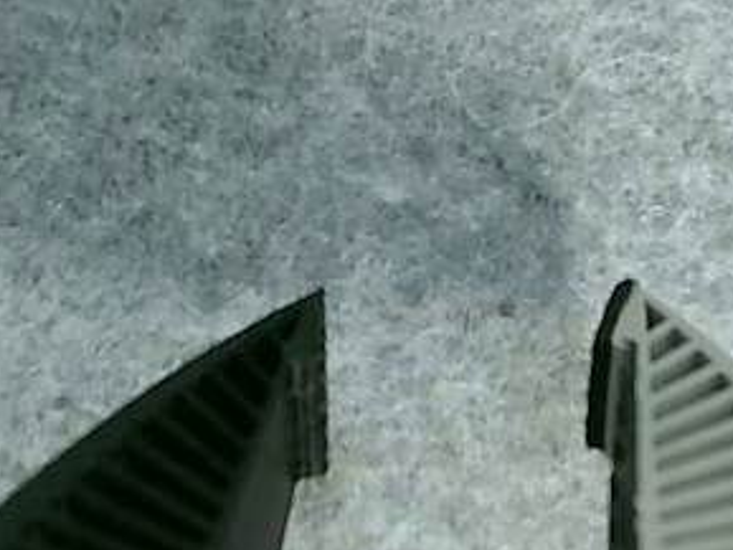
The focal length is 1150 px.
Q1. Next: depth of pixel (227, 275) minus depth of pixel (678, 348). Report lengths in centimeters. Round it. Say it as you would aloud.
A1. Two centimetres

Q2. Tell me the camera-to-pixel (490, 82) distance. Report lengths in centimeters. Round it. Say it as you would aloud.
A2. Thirteen centimetres

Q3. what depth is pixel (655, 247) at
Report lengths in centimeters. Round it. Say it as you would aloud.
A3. Fourteen centimetres

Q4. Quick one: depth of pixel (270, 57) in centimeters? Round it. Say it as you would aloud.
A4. Thirteen centimetres

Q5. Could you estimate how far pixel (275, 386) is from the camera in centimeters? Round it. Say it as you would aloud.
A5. Twelve centimetres

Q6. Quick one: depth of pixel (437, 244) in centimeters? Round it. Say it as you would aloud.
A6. Fourteen centimetres

